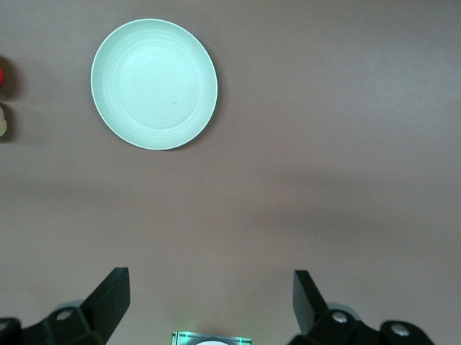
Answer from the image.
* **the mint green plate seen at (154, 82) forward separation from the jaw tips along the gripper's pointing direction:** 38 centimeters
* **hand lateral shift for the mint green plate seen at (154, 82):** left 13 centimeters
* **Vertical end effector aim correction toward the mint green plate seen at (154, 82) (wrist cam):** up
